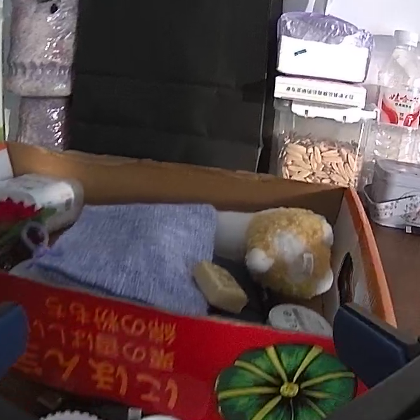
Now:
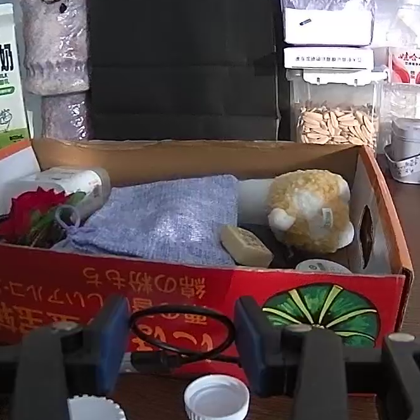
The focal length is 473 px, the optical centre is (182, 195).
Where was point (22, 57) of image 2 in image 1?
[6, 54]
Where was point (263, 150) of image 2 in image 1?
[245, 181]
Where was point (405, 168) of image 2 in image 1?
[384, 211]
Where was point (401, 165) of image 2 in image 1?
[380, 207]
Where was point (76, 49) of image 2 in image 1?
[62, 52]
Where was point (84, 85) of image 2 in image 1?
[66, 90]
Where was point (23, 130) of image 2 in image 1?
out of view
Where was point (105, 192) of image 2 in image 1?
[77, 208]
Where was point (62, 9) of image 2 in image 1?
[53, 10]
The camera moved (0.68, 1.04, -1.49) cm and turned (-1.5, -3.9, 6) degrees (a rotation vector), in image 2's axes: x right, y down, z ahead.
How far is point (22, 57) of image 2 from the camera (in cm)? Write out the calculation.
In image 1: (6, 54)
Lens distortion: too large to triangulate
Depth by eye ≈ 65.6 cm
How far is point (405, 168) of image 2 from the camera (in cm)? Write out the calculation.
In image 1: (384, 211)
Lens distortion: too large to triangulate
Depth by eye ≈ 48.8 cm
